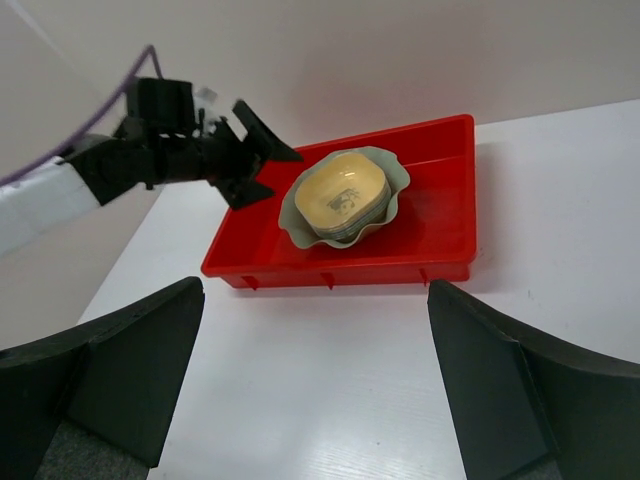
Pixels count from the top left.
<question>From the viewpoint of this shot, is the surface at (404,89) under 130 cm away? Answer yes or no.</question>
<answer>yes</answer>
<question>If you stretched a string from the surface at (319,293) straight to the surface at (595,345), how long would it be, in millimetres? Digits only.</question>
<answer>364</answer>
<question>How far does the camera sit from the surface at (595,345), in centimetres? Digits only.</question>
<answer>42.5</answer>
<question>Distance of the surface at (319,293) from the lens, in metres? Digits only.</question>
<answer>0.618</answer>
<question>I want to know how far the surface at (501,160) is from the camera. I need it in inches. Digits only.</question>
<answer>25.3</answer>
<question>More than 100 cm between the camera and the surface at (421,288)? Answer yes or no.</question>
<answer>no</answer>
